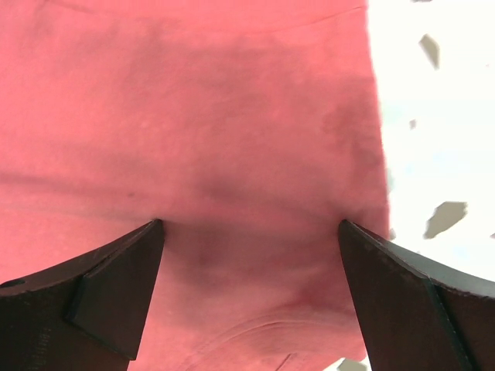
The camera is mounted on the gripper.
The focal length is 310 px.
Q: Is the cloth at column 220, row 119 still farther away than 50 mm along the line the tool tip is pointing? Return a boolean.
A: false
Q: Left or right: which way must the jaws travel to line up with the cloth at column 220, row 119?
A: Left!
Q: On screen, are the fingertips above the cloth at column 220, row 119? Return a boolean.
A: False
